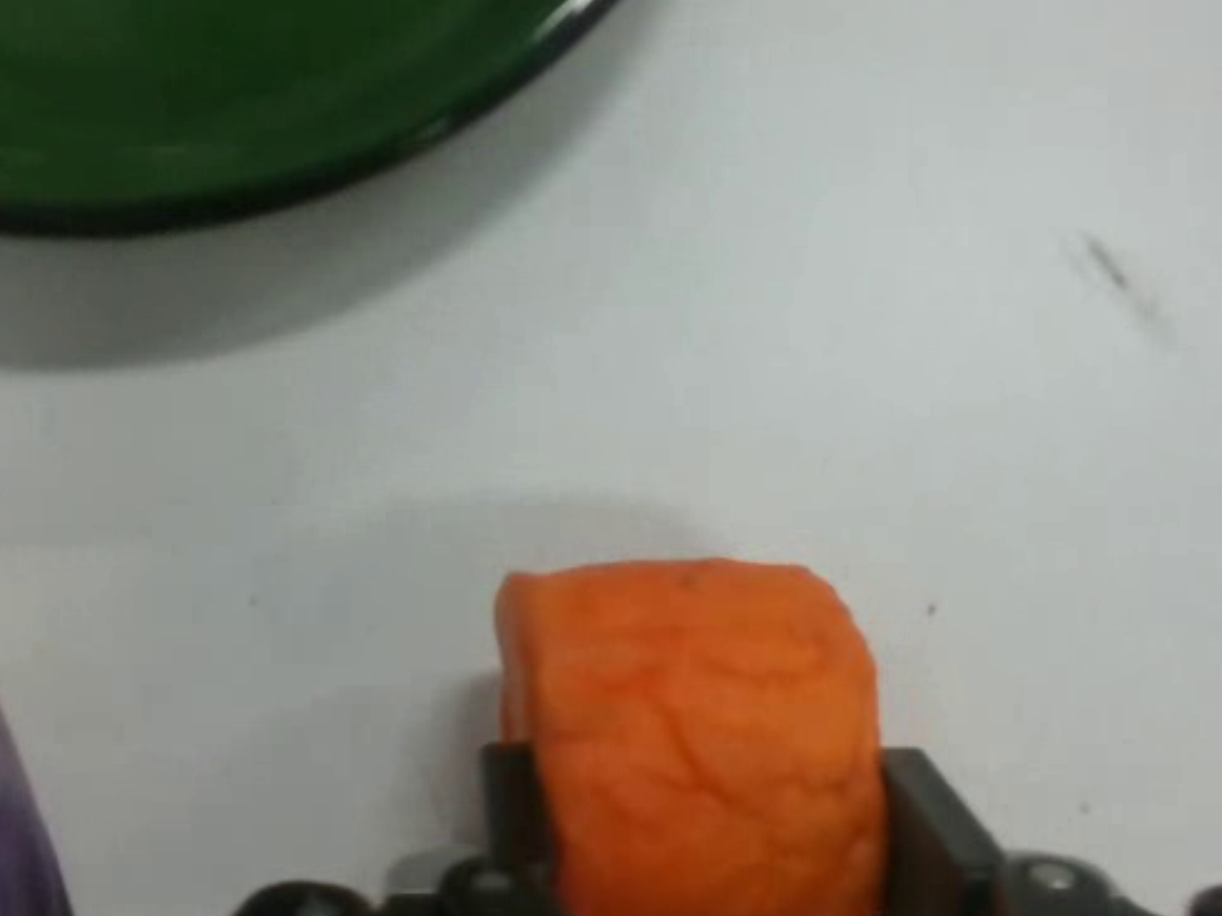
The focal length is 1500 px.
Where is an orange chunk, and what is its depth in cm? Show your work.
Location: (700, 755)
Edges: (543, 786), (879, 769)
Span in pixels = √((879 − 543)² + (786 − 769)²) = 336 px
True span ≈ 3.8 cm
Depth = focal length × true span ÷ span in pixels = 1500 × 3.8 ÷ 336 = 17.0 cm
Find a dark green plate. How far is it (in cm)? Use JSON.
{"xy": [175, 185], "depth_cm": 24.0}
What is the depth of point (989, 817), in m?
0.241
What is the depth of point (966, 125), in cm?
26.5
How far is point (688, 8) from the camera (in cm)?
27.3
